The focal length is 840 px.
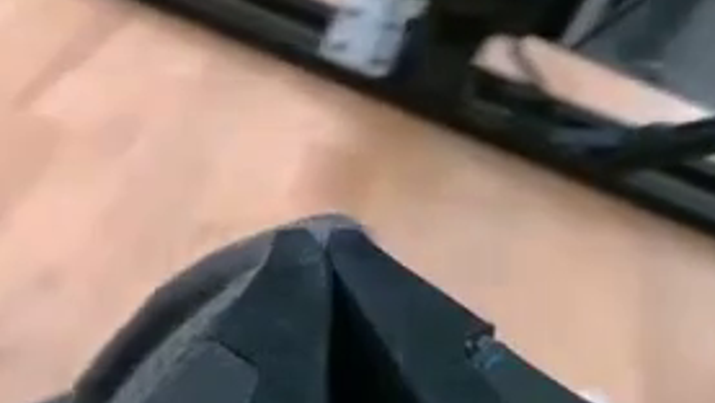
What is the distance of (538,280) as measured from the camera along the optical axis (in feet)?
1.882

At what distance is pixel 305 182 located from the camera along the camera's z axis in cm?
55.2

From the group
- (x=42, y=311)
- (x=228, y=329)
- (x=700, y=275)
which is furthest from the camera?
(x=700, y=275)

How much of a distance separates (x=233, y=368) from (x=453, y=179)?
549 mm

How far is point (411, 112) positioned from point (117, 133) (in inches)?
9.24

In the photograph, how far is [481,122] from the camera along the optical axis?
648 millimetres

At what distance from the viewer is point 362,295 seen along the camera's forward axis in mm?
88

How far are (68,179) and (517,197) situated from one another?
32.0cm

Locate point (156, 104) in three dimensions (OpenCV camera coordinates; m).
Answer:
(-0.137, -0.066, 0.553)

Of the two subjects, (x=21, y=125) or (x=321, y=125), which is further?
(x=321, y=125)

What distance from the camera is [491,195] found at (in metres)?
0.617

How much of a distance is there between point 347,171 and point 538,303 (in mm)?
149

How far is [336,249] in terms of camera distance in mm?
101

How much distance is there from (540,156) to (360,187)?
0.165m

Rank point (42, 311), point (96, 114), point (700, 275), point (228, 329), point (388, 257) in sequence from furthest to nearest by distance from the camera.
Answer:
point (700, 275), point (96, 114), point (42, 311), point (388, 257), point (228, 329)

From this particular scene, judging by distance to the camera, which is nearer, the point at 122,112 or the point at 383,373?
the point at 383,373

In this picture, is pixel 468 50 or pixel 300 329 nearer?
pixel 300 329

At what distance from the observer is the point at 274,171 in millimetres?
549

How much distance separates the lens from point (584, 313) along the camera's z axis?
0.562 meters

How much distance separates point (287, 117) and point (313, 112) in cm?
2.4

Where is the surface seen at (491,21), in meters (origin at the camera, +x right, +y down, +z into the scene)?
(0.092, -0.126, 0.597)

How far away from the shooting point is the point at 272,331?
0.077m

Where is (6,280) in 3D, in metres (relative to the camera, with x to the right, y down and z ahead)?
(-0.184, 0.042, 0.421)
